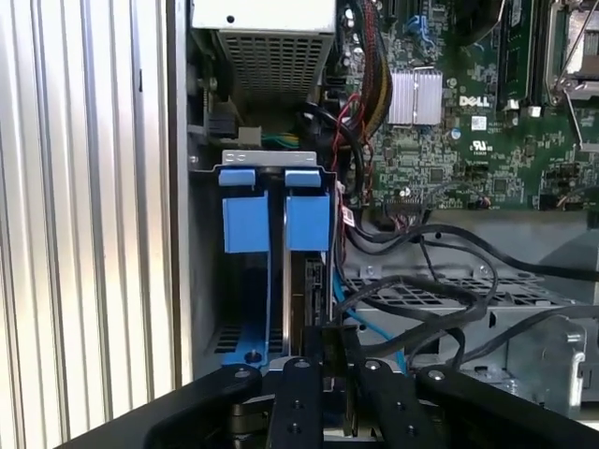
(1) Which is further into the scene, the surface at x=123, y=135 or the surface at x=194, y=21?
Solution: The surface at x=123, y=135.
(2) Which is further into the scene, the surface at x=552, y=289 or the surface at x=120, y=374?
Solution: The surface at x=120, y=374.
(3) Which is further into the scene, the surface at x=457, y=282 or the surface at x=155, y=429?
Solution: The surface at x=457, y=282.
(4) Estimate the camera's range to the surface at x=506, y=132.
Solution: 318 millimetres.
